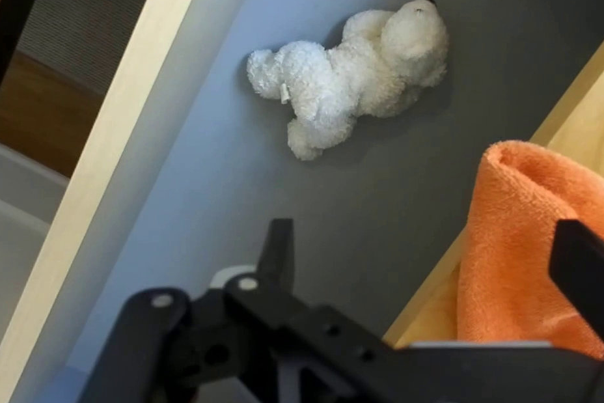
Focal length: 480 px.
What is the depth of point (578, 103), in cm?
26.4
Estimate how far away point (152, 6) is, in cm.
30.7
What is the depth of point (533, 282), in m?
0.255
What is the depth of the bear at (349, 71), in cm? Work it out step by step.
Real span ≈ 15.8 cm
Endpoints: (287, 103), (445, 24)
Span in the image = √((445 − 287)² + (103 − 24)²) = 177 px
Depth = focal length × real span / span in the image = 480 × 15.8 / 177 = 42.8 cm
